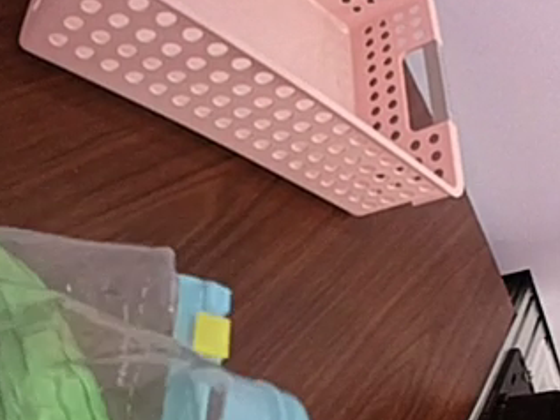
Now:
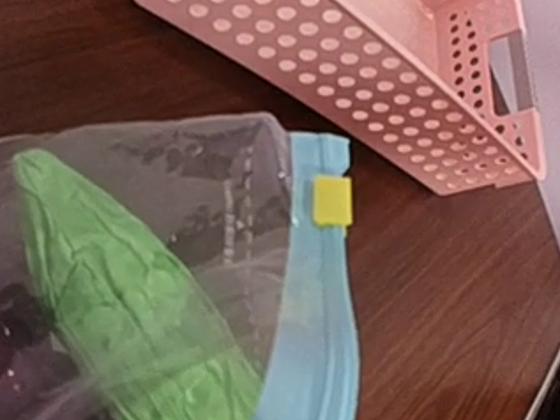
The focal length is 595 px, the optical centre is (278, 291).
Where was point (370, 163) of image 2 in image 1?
[276, 189]
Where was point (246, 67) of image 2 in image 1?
[140, 104]
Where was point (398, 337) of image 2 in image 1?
[316, 367]
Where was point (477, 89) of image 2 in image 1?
[393, 103]
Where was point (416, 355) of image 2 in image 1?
[336, 382]
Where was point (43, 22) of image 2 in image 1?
out of view
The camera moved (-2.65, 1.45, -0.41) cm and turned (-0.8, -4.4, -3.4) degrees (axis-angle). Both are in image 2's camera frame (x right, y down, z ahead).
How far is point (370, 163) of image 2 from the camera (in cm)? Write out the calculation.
Match in image 1: (276, 189)
Lens distortion: small
Corrected for the turn = (276, 189) rotated by (0.8, 4.4, 3.4) degrees = (328, 182)
Parallax in x = 328 - 370 = -42 px
Pixels from centre = 328 - 278 = 50 px
Depth = (focal length * move right - pixels from centre * move ahead) / parallax = (595 * (-2.65) - 50 * (-0.41)) / (-42) = (-1576.75 - (-20.5)) / (-42) = -1556.25 / (-42) = 37.1 cm
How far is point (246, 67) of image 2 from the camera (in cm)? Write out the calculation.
Match in image 1: (140, 104)
Lens distortion: too large to triangulate
Depth ≈ 31.4 cm
